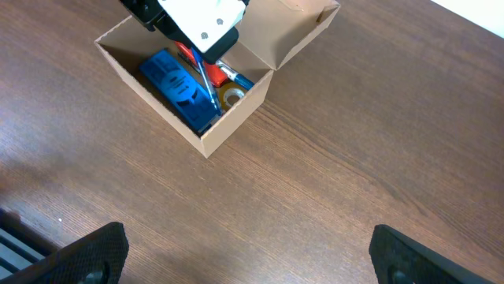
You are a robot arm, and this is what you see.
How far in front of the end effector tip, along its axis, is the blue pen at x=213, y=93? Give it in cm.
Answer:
31.5 centimetres
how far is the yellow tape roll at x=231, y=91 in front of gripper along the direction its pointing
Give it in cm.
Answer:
34.0 centimetres
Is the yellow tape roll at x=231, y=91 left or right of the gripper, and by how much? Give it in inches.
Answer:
1.2 inches to the left
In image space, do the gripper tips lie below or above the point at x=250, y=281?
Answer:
above
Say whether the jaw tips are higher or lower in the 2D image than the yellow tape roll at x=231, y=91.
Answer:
lower
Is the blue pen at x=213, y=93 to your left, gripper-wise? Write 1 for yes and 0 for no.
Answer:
1
